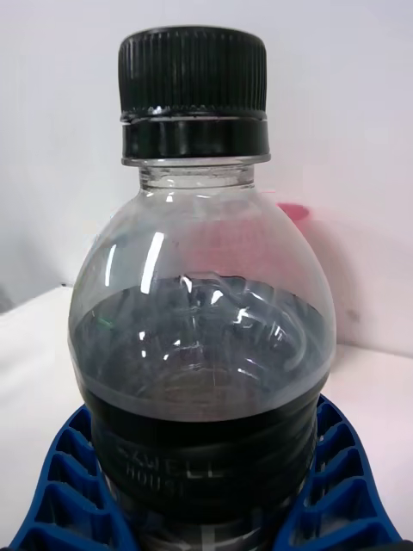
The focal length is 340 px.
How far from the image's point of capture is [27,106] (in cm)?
74.4

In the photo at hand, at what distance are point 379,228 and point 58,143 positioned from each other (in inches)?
26.17

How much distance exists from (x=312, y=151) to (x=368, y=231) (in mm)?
119

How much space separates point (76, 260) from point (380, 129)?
0.781 metres

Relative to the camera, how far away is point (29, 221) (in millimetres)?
993

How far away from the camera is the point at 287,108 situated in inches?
15.96

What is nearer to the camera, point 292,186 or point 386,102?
point 386,102

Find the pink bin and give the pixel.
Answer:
(293, 213)

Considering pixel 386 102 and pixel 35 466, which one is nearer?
pixel 386 102

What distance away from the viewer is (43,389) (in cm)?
56.9

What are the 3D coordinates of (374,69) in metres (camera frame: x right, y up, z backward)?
(0.174, 0.211, -0.338)

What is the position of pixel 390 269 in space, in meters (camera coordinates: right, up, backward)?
(0.230, 0.011, -0.412)

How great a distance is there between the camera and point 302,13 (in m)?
0.354

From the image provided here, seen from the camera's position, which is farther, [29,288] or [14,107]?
[29,288]

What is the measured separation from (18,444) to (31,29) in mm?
717

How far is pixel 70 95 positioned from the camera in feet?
2.088

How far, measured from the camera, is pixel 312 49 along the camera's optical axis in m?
0.363

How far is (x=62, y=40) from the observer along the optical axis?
0.589 m
